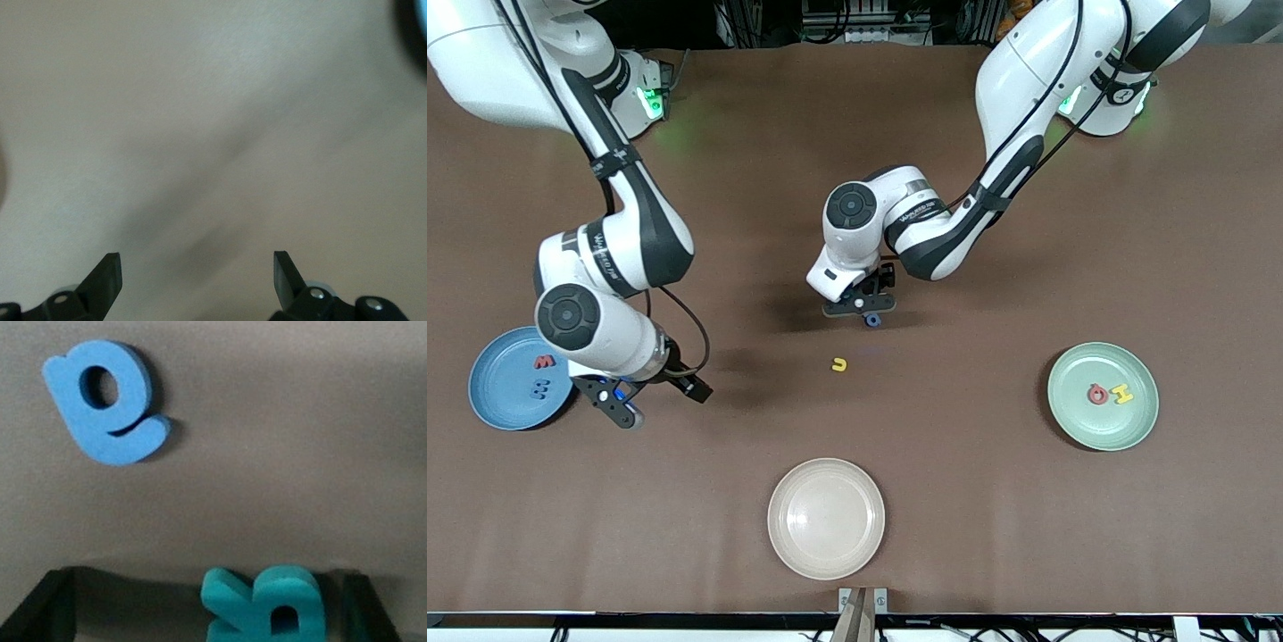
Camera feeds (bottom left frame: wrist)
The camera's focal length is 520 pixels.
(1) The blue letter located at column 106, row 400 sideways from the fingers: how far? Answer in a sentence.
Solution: Measured left/right from the fingertips, the blue letter located at column 106, row 400 sits 2.5 cm left.
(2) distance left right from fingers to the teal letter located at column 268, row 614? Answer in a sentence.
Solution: The left/right gap between the gripper fingers and the teal letter located at column 268, row 614 measures 1.8 cm right.
